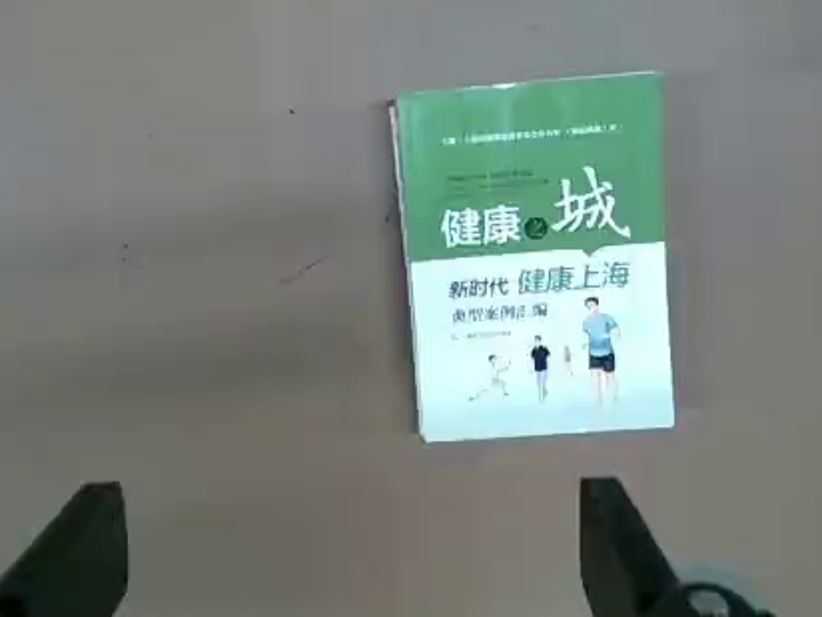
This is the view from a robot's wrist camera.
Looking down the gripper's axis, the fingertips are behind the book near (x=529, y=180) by 36 centimetres.
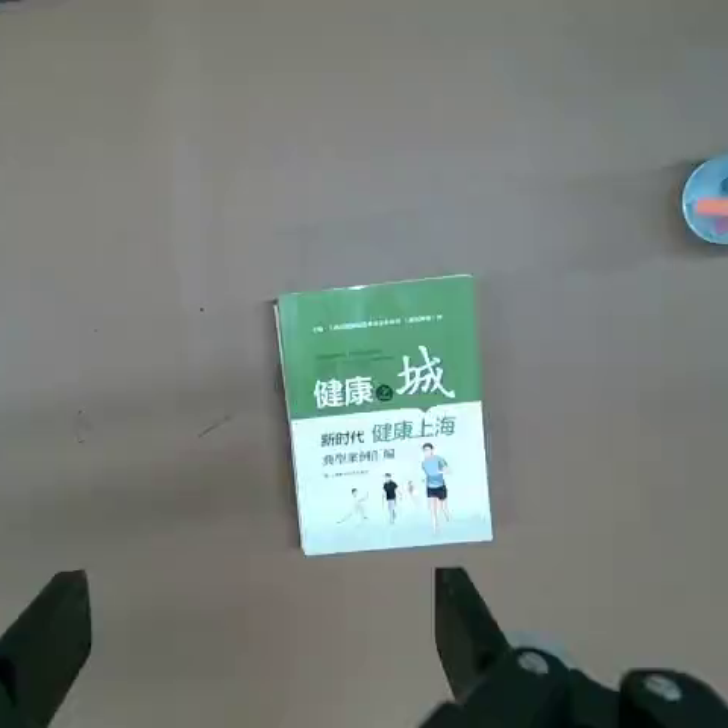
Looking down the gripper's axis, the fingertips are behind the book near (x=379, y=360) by 37 centimetres.
